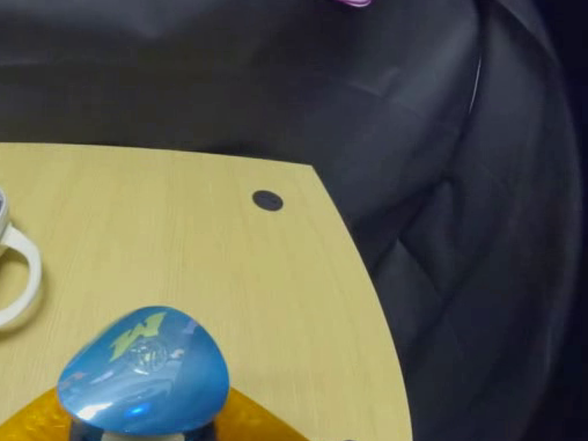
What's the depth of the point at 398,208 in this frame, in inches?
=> About 39.8 in.
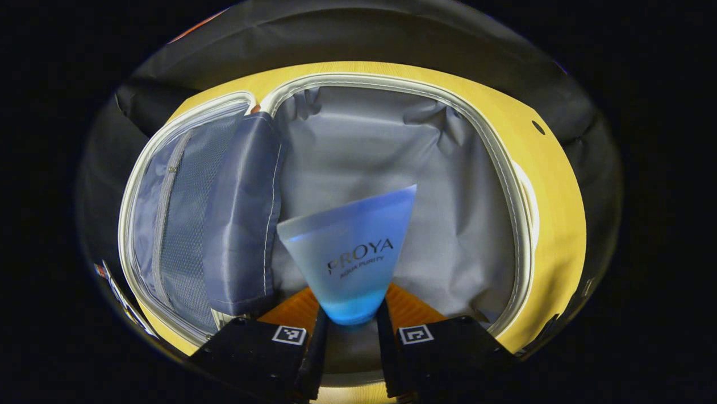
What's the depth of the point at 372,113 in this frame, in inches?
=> About 7.3 in.
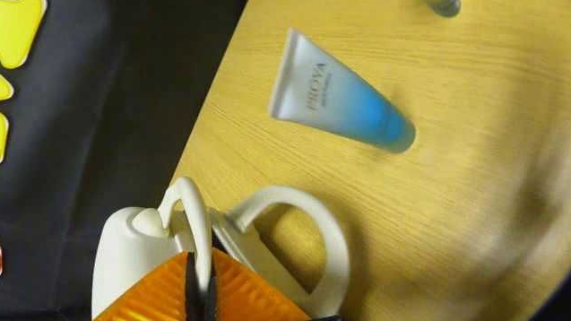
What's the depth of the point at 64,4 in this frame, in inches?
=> About 10.9 in.
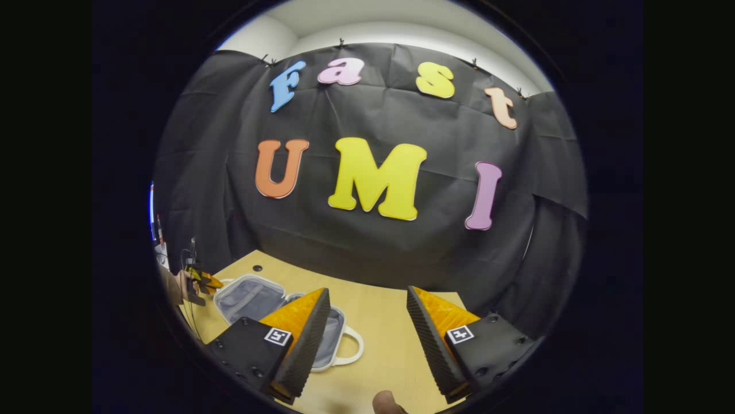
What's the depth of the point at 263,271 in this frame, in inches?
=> About 27.0 in.
